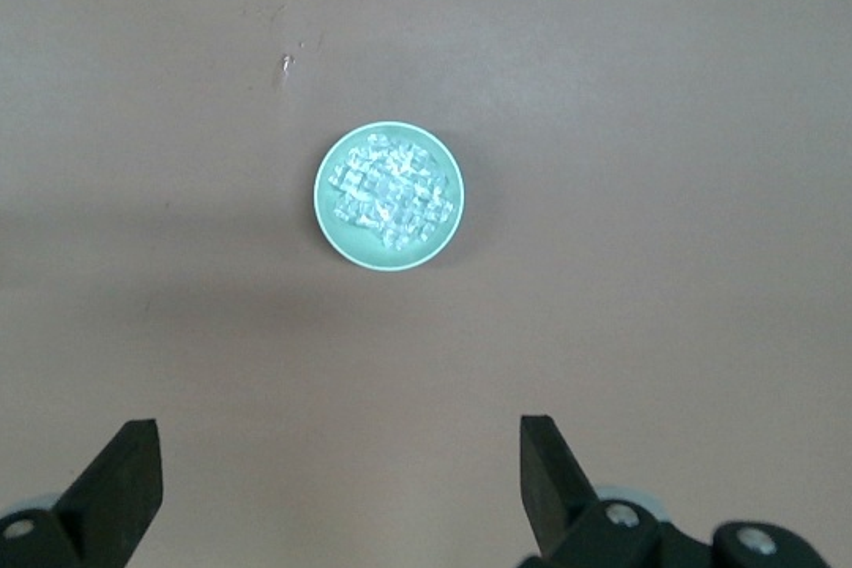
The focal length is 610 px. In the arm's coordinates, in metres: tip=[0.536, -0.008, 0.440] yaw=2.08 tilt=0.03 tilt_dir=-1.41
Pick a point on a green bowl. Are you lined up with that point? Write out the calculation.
Green bowl: pixel (357, 243)
Going straight down, the gripper lands at: (378, 222)
Offset right in the picture ≈ -0.020 m
Offset up in the picture ≈ -0.019 m
Picture right, in the arm's axes = (cos(yaw), sin(yaw)) = (cos(2.08), sin(2.08)) = (-0.487, 0.873)
Picture up, in the arm's axes = (-sin(yaw), cos(yaw)) = (-0.873, -0.487)
Move = offset right × picture right + offset up × picture up = -0.020 × (-0.487, 0.873) + (-0.019) × (-0.873, -0.487) = (0.026, -0.008) m
Target = tip + move = (0.536, -0.008) + (0.026, -0.008) = (0.562, -0.016) m
Distance to move = √(0.026² + (-0.008)²) = 0.027 m
Lined up (within 0.02 m)? 0.027 ≥ 0.02, so no
